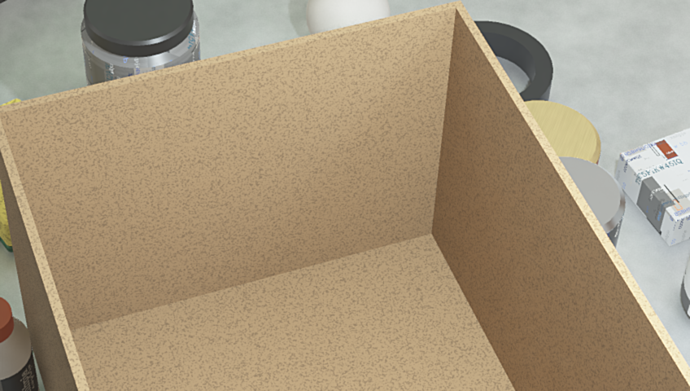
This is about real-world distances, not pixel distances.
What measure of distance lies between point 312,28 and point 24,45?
232 mm

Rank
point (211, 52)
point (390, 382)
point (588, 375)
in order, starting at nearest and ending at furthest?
point (588, 375)
point (390, 382)
point (211, 52)

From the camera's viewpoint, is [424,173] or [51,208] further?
[424,173]

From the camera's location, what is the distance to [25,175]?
1.005m

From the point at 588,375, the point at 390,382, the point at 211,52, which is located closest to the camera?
the point at 588,375

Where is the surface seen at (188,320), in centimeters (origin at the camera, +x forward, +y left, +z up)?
(113.7, 10.8, -8.6)

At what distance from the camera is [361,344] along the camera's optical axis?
1.128m

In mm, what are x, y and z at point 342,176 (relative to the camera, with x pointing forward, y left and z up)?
(1114, 1, 13)

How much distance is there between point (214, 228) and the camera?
43.50 inches

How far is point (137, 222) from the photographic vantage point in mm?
1073

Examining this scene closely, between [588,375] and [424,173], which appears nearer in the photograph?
[588,375]

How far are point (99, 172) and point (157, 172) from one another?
0.039 m

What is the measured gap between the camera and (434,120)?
1.106 metres

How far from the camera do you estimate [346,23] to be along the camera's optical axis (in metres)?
1.273

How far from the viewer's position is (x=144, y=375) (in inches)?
43.48

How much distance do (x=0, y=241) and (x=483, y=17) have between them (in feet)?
1.441

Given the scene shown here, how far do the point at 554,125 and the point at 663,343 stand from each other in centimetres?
38.7

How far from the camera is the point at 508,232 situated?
3.423ft

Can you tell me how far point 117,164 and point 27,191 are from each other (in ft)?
0.189

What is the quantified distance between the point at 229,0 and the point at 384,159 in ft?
1.005

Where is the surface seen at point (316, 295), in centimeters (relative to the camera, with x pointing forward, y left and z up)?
(115.5, 2.0, -7.0)

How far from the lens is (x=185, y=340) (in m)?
1.125
